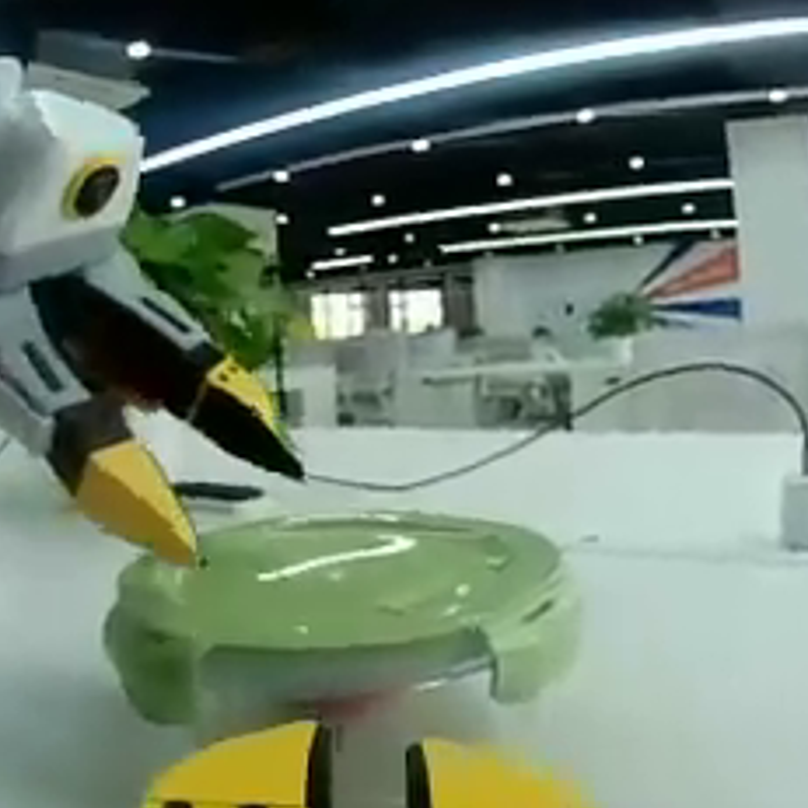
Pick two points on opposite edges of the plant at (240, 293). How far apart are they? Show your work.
Physical size ≈ 16.7 cm
Endpoints: (166, 219), (282, 335)
Apparent size = √((282 − 166)² + (335 − 219)²) = 164 px
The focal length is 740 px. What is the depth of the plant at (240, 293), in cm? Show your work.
Distance = focal length × physical size / apparent size = 740 × 16.7 / 164 = 75.4 cm
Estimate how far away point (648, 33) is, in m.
3.696
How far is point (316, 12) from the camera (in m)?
3.675
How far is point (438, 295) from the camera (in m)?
5.323
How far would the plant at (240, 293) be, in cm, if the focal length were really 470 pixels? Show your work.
Distance = focal length × physical size / apparent size = 470 × 16.7 / 164 = 47.9 cm
